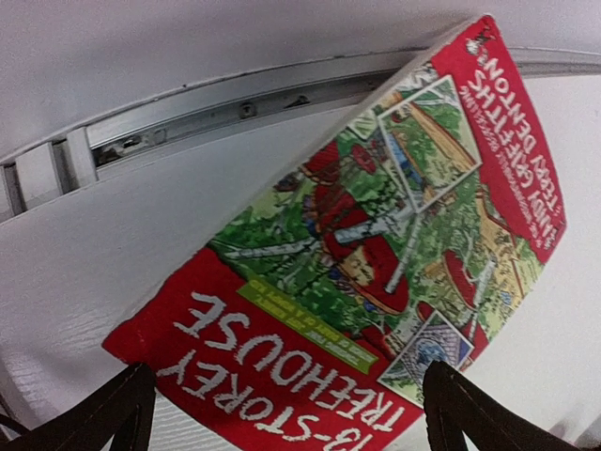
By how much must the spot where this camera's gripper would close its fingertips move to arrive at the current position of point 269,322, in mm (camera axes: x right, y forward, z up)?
(-8, 6, 18)

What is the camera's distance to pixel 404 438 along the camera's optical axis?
5.84 inches

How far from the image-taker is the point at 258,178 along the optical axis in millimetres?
117

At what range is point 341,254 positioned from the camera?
10.3cm

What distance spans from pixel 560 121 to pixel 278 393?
0.764 ft

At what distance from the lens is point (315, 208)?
0.098m

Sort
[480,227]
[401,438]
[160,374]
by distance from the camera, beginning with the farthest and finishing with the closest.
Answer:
1. [401,438]
2. [480,227]
3. [160,374]

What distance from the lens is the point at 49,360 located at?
0.102 metres

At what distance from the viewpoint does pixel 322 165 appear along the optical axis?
9.6 cm

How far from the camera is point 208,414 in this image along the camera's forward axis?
0.100 m

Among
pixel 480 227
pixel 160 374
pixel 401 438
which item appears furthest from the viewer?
pixel 401 438

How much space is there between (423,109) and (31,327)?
0.178 meters

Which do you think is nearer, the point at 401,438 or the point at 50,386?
the point at 50,386

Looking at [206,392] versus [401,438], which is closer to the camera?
[206,392]

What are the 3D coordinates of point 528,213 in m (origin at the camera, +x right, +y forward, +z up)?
(0.113, 0.125, 0.003)

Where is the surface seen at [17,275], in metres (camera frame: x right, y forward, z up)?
(-0.113, 0.096, -0.023)

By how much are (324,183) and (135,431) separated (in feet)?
0.323

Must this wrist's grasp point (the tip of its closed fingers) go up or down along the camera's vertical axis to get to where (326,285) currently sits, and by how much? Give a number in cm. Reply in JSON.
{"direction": "up", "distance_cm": 3.0}

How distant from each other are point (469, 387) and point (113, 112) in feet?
0.481

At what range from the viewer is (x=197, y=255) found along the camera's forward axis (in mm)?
92

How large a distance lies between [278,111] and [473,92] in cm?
7.8

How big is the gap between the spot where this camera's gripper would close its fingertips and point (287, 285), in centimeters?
3.2

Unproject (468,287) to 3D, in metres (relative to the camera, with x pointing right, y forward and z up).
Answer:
(0.075, 0.120, -0.029)

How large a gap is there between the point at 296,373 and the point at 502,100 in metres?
0.138

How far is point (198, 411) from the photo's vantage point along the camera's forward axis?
0.323 ft

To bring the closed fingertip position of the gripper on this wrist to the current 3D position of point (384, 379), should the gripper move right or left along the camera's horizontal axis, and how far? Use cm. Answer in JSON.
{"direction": "right", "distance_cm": 3.7}

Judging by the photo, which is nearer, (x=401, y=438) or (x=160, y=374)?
(x=160, y=374)
